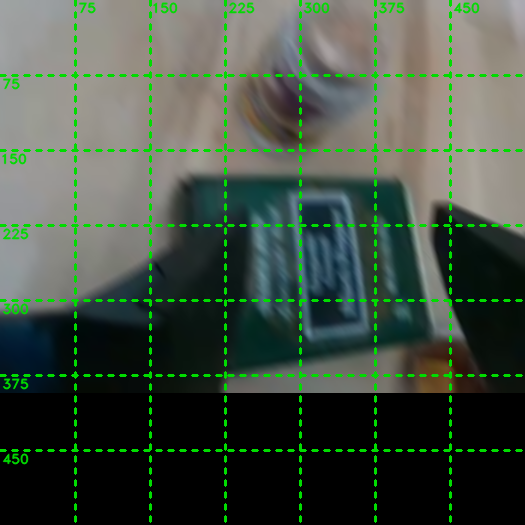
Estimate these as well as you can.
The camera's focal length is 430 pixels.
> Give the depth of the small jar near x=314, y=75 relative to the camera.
~142mm.
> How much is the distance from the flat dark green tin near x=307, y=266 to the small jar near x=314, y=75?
~61mm.
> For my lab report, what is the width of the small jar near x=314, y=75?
~42mm.
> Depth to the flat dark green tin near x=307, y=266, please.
~129mm.
